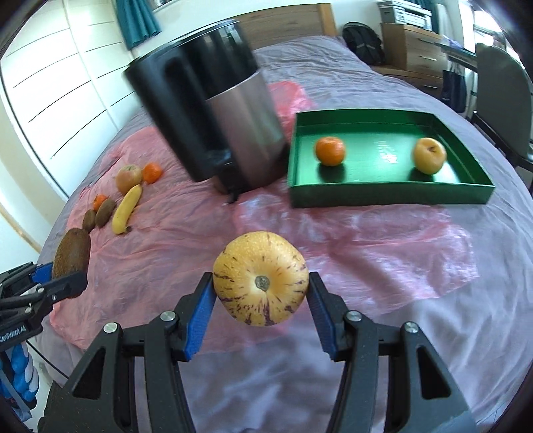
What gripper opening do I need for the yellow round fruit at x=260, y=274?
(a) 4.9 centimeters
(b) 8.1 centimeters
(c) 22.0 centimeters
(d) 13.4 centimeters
(a)
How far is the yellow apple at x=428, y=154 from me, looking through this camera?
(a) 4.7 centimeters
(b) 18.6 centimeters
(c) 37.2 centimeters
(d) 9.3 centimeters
(b)
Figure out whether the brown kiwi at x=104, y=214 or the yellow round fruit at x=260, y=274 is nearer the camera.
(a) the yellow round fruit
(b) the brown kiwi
(a)
